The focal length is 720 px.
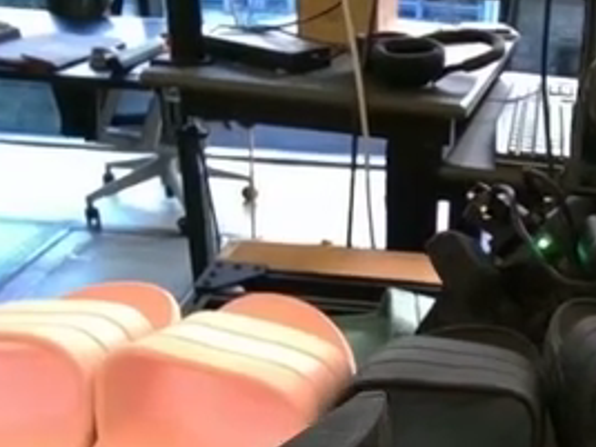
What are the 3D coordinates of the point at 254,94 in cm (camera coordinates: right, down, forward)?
(-5.1, -17.1, 102.7)

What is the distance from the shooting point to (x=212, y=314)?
36.0 cm

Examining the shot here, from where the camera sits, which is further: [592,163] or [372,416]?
[592,163]

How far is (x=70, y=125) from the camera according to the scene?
9.108ft

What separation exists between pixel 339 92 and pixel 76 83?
1.119 metres

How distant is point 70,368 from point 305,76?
0.793 m

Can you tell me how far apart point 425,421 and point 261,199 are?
2.809 metres

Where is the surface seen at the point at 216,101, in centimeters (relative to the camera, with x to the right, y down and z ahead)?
(-10.3, -16.4, 105.8)

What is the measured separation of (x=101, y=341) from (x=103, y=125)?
247.9 centimetres

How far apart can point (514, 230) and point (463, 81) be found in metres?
0.517

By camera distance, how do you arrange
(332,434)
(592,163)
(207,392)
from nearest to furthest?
1. (332,434)
2. (207,392)
3. (592,163)

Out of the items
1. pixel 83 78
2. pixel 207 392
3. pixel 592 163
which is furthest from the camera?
pixel 83 78

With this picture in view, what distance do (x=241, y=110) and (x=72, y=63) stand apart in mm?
1074

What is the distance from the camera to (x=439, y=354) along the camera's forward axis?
12.51 inches

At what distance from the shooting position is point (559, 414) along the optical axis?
308 millimetres

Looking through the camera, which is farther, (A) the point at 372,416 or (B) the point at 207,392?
(B) the point at 207,392

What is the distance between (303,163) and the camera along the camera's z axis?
346.8 centimetres

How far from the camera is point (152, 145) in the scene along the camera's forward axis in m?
2.848

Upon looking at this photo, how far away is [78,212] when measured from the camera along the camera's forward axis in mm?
3195

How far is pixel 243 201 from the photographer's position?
3062 mm

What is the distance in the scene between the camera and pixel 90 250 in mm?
2890

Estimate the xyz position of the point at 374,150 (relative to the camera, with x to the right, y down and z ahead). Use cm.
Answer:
(10.7, -9.9, 99.4)

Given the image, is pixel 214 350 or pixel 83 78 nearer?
pixel 214 350
